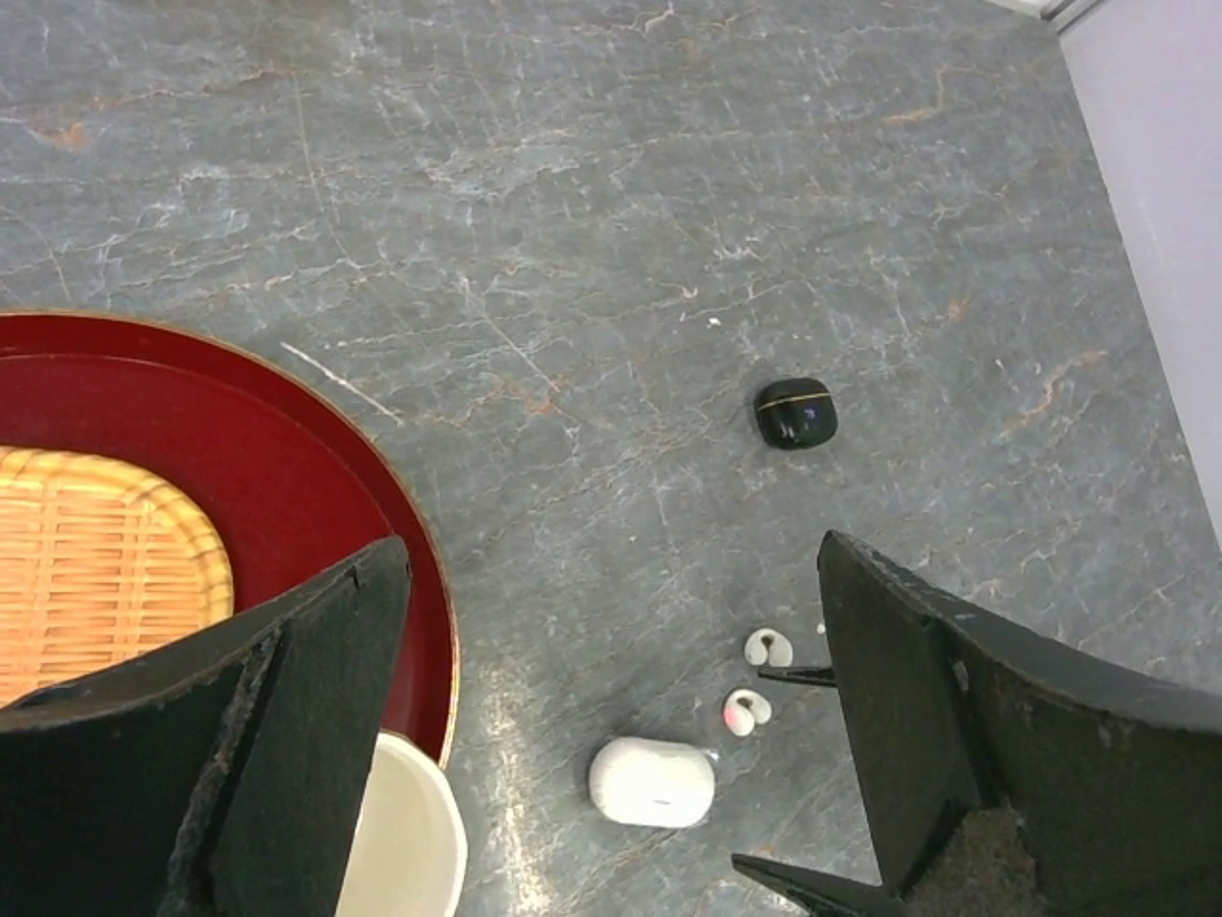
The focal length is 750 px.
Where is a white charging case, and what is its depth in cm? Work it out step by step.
Position in the image: (646, 782)
Edge pixels: (646, 824), (657, 741)
Span in the image = sqrt((657 - 646)^2 + (824 - 741)^2) = 84 px
Physical span: about 3.9 cm
Distance = focal length * physical span / span in the image = 750 * 3.9 / 84 = 34.8 cm
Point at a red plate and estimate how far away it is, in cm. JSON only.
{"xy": [294, 488], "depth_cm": 34.7}
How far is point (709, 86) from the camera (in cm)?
53.3
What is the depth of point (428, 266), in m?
0.41
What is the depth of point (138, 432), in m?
0.33
